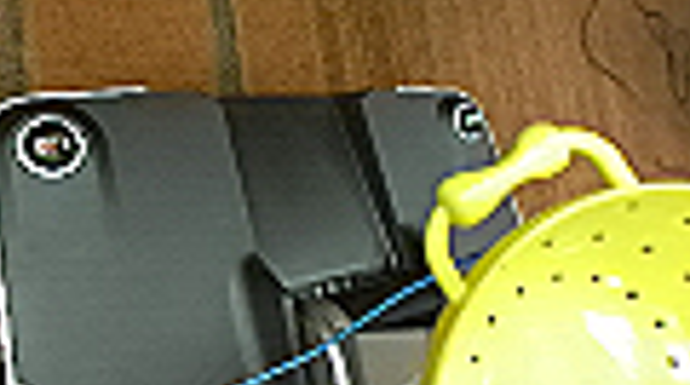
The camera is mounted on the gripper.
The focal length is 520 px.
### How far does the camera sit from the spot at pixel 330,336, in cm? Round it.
44

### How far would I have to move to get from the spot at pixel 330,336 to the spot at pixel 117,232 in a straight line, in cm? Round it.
21

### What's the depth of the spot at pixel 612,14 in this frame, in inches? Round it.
54

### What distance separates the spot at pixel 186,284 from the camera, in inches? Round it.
19

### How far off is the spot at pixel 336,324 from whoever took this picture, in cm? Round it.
44

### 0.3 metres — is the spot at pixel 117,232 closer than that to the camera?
No

